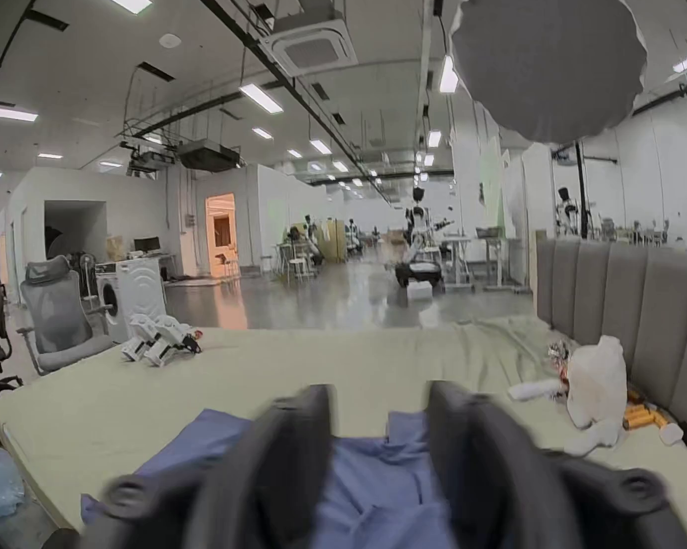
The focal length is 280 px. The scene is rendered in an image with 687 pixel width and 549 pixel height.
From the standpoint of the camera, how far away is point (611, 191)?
5.999 meters

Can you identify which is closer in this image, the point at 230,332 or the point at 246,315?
the point at 230,332

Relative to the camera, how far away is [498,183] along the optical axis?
343.2 cm

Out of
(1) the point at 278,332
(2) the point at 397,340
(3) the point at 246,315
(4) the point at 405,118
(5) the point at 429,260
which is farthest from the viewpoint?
(4) the point at 405,118

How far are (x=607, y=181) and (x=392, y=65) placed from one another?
25.035 ft

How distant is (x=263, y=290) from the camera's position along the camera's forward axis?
5.244 metres

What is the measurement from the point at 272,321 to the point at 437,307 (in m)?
1.922

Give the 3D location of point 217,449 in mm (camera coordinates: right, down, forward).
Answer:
(-279, 370, 499)

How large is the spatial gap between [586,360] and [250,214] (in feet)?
25.216

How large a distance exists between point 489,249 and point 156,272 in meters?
5.020

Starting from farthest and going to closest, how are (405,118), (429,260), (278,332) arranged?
(405,118) → (429,260) → (278,332)

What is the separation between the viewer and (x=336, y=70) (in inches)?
232.50

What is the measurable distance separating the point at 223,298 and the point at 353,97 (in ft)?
21.030

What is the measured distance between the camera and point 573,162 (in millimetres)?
6618

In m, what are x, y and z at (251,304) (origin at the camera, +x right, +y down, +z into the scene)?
(-1.410, 0.466, 4.217)

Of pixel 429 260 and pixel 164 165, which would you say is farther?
pixel 164 165

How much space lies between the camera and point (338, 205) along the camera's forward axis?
25.574 ft

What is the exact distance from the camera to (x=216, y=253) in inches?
304.81

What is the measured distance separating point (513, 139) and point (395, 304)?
586.7cm

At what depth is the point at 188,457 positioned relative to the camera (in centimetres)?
46.3

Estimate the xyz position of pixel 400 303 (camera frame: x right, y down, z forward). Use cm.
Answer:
(71.2, 37.2, 348.5)

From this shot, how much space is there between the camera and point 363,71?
5.907 metres

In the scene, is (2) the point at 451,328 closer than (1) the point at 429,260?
Yes
